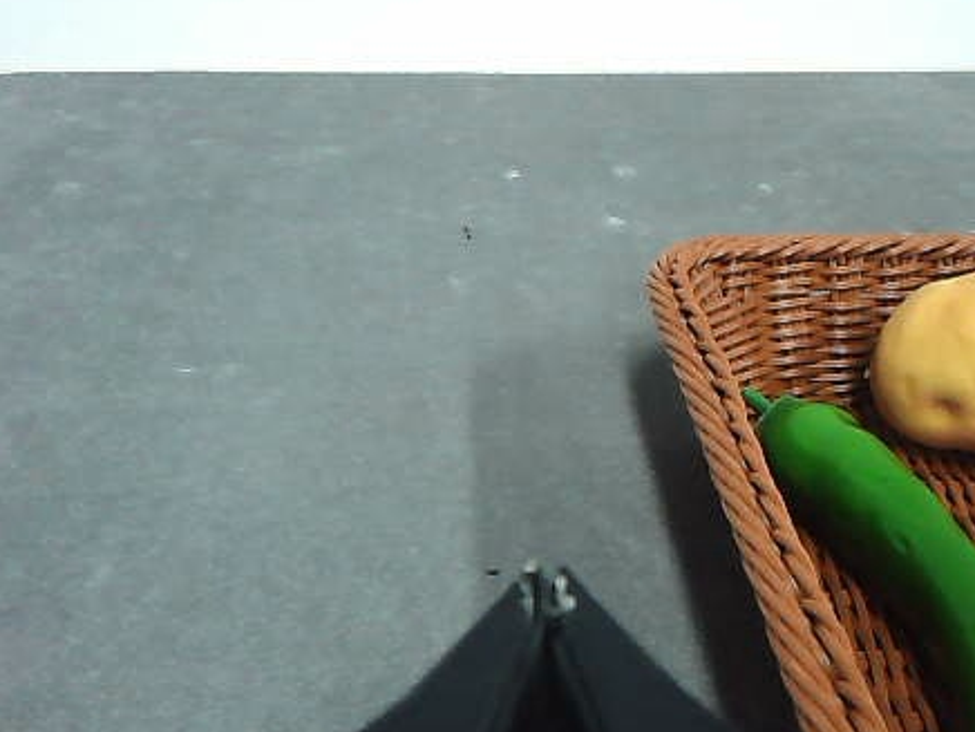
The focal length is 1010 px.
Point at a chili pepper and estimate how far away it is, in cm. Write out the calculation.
Position in the image: (871, 509)
Edge pixels: (882, 599), (971, 540)
Apparent span = √((971 − 882)² + (599 − 540)²) = 107 px
Real span ≈ 2.7 cm
Depth = focal length × real span ÷ apparent span = 1010 × 2.7 ÷ 107 = 25.5 cm
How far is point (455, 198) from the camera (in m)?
0.548
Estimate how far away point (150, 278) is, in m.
0.455
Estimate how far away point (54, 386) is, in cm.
37.9
